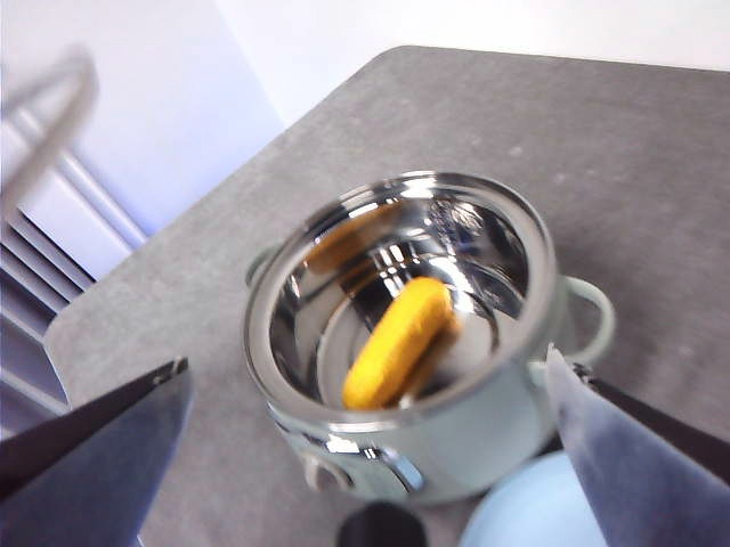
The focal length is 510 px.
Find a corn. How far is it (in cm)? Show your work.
Location: (398, 341)
Edge pixels: (373, 329), (418, 363)
Size in pixels = √((418 - 373)² + (363 - 329)²) = 56 px
Real size ≈ 4.8 cm
Depth = focal length × real size / size in pixels = 510 × 4.8 / 56 = 43.7 cm
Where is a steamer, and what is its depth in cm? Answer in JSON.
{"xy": [457, 446], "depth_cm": 31.9}
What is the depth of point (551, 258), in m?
0.331
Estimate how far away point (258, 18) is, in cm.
127.5
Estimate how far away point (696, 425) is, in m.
0.363
